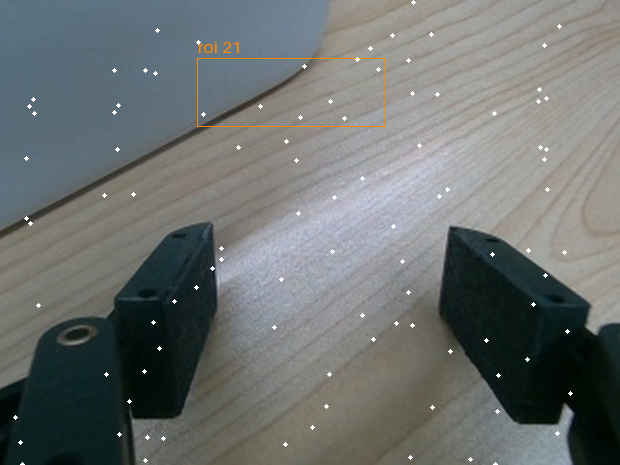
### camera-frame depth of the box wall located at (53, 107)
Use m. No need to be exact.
Roughly 0.09 m.

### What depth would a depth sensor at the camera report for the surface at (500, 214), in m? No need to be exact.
Roughly 0.12 m.

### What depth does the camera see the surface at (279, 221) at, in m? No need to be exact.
Roughly 0.12 m.

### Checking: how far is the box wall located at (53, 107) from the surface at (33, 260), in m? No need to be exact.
Roughly 0.04 m.

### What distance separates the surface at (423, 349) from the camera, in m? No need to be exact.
Roughly 0.10 m.

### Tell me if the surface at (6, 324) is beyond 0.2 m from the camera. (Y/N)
N.

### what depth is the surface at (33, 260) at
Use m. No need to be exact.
Roughly 0.11 m.

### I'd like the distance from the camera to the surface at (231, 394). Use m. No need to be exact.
Roughly 0.10 m.

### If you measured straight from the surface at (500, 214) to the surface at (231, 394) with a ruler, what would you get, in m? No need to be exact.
Roughly 0.09 m.

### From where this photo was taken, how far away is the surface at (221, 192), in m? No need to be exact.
Roughly 0.12 m.

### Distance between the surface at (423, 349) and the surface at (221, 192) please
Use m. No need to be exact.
Roughly 0.07 m.

